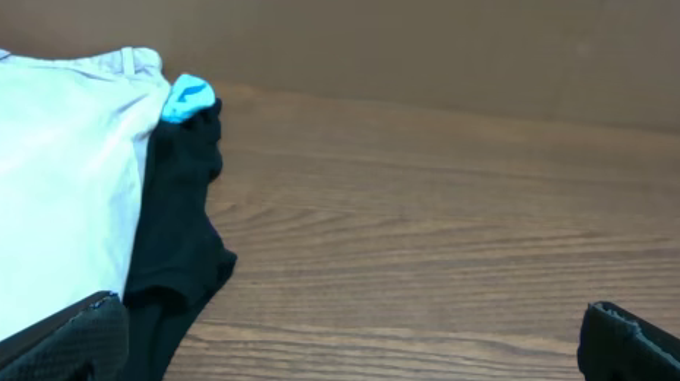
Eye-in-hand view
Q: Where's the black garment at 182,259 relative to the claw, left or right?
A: left
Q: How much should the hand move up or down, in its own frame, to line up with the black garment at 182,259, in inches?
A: 4.9 in down
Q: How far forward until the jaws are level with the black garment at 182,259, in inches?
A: 6.8 in
